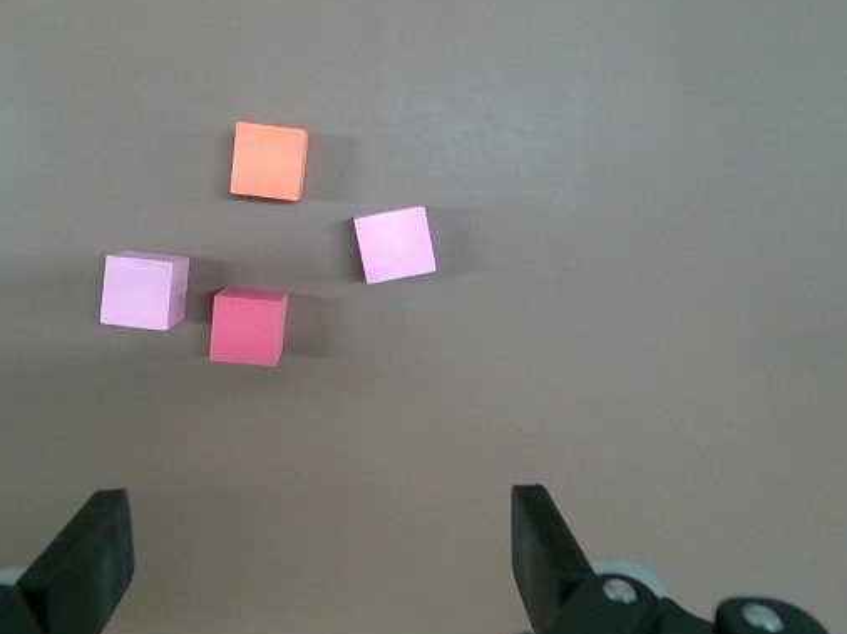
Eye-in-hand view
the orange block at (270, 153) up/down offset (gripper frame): Up 10.5 cm.
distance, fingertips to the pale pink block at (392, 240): 41.2 cm.
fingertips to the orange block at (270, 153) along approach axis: 41.0 cm.
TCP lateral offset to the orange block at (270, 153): Left 6.7 cm.
